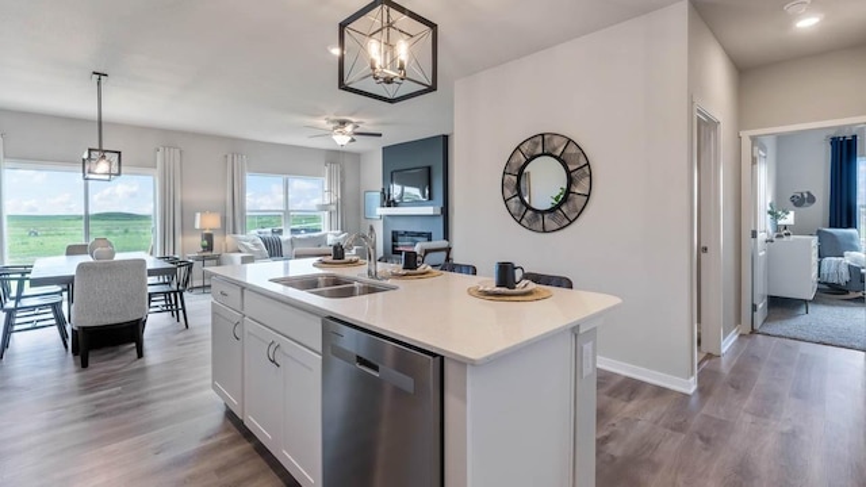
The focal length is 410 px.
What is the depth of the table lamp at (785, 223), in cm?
578.9
